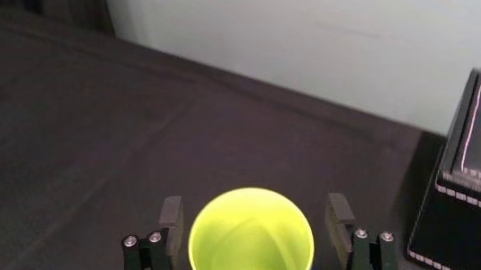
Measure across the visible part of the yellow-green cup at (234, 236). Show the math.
Physical span: about 6.3 cm
Edge pixels: (189, 239), (311, 231)
Span in the image = sqrt((311 - 189)^2 + (239 - 231)^2) = 122 px
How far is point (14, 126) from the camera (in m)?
0.417
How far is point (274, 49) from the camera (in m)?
0.752
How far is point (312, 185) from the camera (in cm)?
31.7
